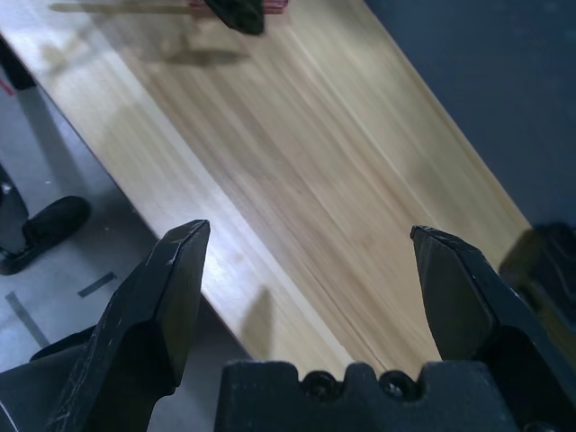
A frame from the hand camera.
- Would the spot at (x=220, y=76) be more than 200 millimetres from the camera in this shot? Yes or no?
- Yes
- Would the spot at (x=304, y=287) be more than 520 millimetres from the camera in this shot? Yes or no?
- No
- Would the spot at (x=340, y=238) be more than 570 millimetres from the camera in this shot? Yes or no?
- No
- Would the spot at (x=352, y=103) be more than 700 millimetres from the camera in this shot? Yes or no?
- No
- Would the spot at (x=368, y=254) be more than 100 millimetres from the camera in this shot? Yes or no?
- Yes
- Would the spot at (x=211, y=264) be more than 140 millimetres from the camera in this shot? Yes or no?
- Yes
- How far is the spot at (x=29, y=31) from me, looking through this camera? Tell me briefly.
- About 233 millimetres.
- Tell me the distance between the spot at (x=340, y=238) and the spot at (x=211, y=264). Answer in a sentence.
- I get 95 millimetres.
